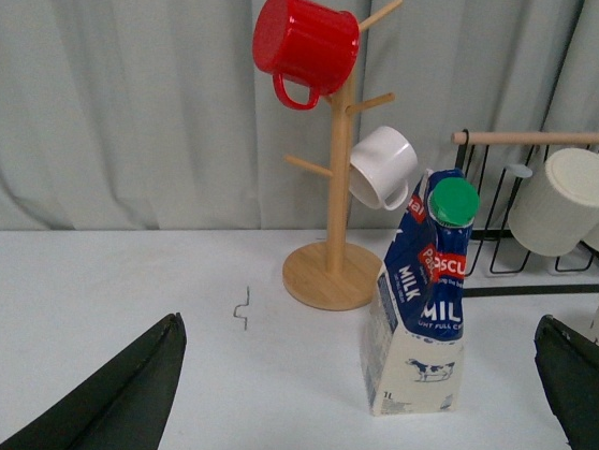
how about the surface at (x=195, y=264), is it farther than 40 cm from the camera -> yes
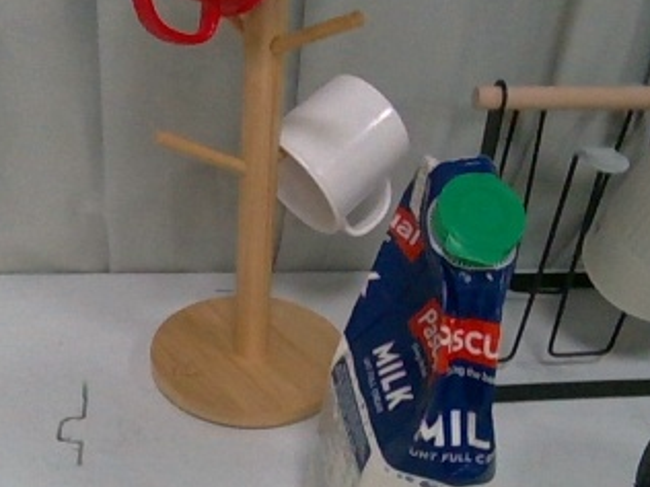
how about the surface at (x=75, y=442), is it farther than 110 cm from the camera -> no
